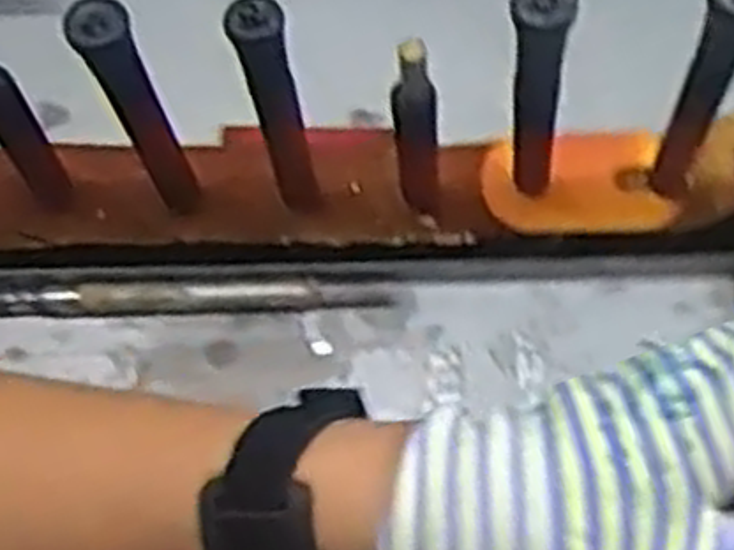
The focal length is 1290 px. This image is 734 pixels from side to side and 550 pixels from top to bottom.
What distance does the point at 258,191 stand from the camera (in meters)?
0.560

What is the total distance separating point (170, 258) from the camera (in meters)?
0.560

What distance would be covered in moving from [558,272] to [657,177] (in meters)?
0.060

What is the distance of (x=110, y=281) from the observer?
56.3cm

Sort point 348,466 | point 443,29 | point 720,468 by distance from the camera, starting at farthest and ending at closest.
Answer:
point 443,29
point 348,466
point 720,468

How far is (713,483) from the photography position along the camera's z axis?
1.081 ft

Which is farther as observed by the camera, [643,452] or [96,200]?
[96,200]

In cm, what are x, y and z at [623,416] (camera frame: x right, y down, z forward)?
(6.9, 3.8, 34.4)

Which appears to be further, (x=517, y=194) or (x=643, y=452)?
(x=517, y=194)

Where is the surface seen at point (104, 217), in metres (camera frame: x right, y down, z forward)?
(-0.111, -0.025, 0.561)

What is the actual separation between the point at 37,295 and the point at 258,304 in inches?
3.70

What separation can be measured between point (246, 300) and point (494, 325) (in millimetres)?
108

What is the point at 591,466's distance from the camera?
33.9 centimetres

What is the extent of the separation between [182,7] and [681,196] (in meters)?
0.271

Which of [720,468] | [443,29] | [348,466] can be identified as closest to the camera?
[720,468]

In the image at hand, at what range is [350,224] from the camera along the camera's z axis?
555mm

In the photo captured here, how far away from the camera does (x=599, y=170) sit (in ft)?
1.816

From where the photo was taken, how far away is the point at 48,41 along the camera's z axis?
0.646m

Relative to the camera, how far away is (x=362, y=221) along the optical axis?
0.554 meters

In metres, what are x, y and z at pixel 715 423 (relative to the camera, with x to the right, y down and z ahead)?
(0.090, 0.039, 0.330)

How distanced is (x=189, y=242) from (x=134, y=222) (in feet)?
0.081

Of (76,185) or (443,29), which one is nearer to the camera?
(76,185)

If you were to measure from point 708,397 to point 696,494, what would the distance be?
0.025 meters
